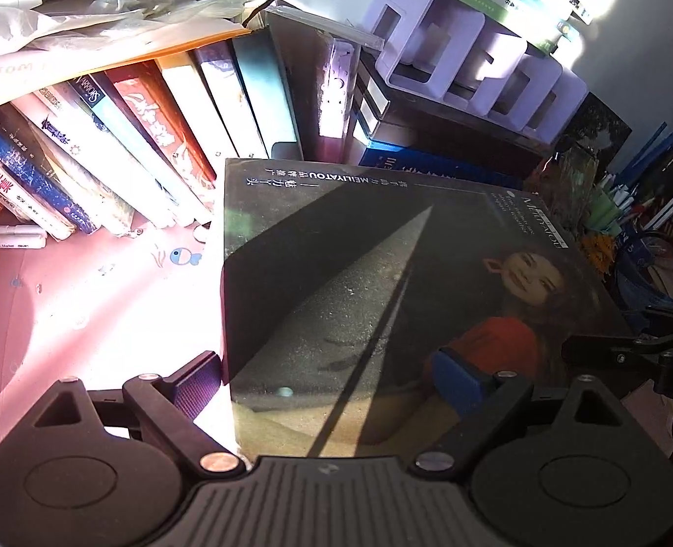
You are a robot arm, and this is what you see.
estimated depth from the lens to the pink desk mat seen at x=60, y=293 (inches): 9.5
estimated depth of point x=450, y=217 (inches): 9.0
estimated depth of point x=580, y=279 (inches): 9.0
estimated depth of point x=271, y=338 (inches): 5.8
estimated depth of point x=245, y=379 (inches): 5.3
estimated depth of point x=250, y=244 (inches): 6.8
